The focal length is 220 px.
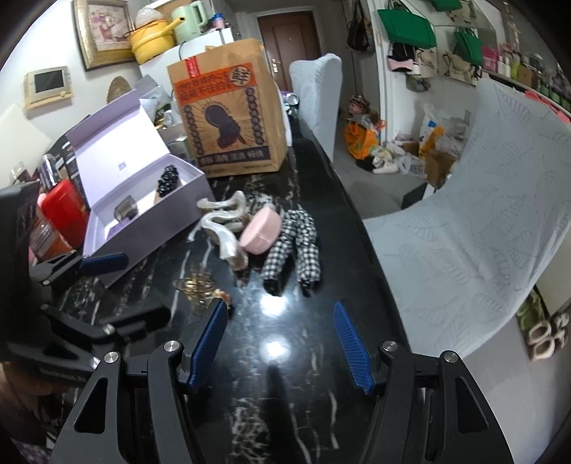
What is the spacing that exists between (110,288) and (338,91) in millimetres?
702

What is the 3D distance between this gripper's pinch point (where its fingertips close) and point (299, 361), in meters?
0.061

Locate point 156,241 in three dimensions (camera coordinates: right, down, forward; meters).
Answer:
(-0.179, -0.003, 0.279)

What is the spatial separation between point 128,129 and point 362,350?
2.014 ft

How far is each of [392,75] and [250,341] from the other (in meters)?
2.032

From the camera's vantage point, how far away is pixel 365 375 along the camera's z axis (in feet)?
0.217

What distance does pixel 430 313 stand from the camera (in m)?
0.390

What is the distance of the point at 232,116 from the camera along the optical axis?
30.0cm

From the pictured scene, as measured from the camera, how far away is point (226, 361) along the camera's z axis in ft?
0.530

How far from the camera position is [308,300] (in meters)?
0.190

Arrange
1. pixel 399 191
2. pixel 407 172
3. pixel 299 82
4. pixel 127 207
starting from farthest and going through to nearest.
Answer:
pixel 407 172, pixel 399 191, pixel 299 82, pixel 127 207

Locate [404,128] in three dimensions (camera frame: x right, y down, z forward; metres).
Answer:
(1.145, -1.069, 1.597)

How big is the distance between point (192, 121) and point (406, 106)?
196.6cm

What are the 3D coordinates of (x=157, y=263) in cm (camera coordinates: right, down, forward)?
(-16.7, 2.6, 26.3)

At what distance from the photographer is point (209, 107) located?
294 millimetres

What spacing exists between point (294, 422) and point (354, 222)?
0.215 metres

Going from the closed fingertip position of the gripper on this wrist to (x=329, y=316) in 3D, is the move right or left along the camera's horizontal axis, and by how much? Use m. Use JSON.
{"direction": "right", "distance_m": 0.039}

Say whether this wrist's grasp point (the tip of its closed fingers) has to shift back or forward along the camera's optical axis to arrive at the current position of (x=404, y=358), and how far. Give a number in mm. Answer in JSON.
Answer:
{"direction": "back", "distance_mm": 64}

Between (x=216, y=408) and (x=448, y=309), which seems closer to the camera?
(x=216, y=408)

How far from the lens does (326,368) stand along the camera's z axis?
0.145 metres

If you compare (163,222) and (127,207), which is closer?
(163,222)

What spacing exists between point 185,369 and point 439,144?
194.7 centimetres

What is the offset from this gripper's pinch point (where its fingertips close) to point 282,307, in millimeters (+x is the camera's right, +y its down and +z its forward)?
(0, 20, 61)

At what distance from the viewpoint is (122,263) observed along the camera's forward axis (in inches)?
7.20

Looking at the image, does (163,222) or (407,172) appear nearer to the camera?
(163,222)

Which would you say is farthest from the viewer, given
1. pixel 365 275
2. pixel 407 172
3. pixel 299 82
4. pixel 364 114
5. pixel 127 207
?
pixel 364 114

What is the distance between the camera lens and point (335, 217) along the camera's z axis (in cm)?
25.8
